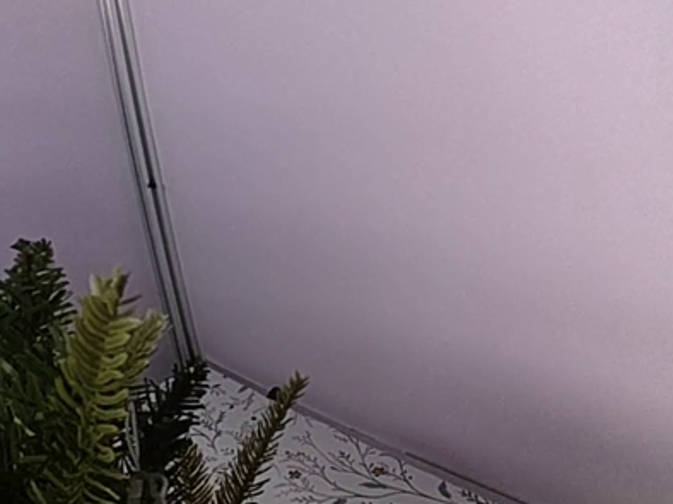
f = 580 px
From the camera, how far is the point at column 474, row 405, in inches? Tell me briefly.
Close to 22 inches.
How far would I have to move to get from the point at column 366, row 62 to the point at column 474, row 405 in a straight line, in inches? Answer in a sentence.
My estimate is 14 inches.
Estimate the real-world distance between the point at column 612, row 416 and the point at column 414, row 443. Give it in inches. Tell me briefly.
Approximately 10 inches.
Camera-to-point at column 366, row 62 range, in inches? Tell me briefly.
About 20 inches.
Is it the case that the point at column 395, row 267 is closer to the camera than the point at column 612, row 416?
nope
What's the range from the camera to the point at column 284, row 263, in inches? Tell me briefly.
About 27 inches from the camera.
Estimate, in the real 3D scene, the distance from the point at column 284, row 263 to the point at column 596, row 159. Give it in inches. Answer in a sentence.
It's about 15 inches.
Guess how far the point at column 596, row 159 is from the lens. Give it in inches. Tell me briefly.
Depth: 16 inches.
